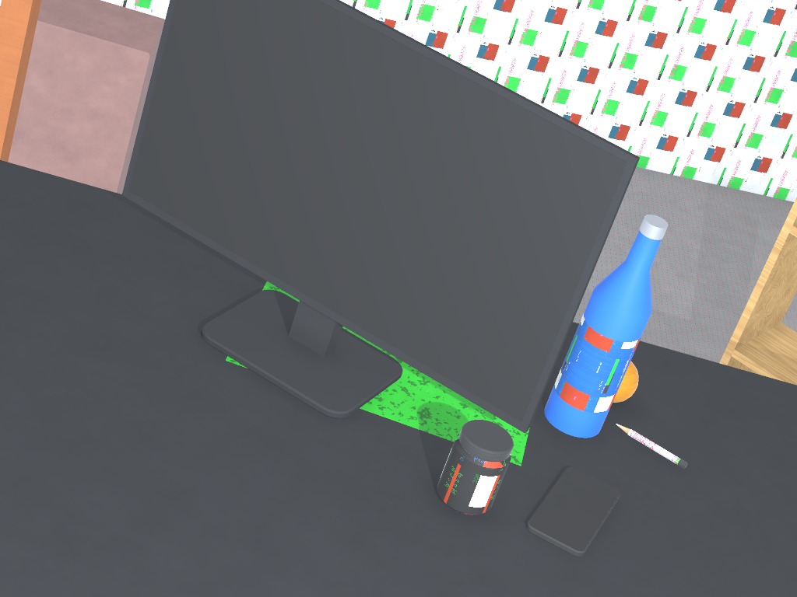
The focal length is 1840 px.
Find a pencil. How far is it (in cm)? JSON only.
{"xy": [654, 447], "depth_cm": 233.1}
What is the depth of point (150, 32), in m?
3.821
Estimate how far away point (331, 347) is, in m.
2.279
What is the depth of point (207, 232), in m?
2.290
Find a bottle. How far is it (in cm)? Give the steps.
Position in the image: (606, 339)
Edges: (584, 312), (640, 337)
Apparent span = √((640 - 584)² + (337 - 312)²) = 61 px
Physical span ≈ 7.5 cm
Distance from the camera = focal length × physical span / apparent span = 1840 × 7.5 / 61 = 226.2 cm
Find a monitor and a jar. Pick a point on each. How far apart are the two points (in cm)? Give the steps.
Monitor: pixel (373, 203), depth ≈ 215.1 cm
Jar: pixel (475, 467), depth ≈ 206.7 cm
Offset in the image plane ≈ 32.3 cm
Depth offset = 215.1 - 206.7 = 8.4 cm
Total distance = √(offset in the image plane² + depth offset²) = √(32.3² + 8.4²) = 33.4 cm
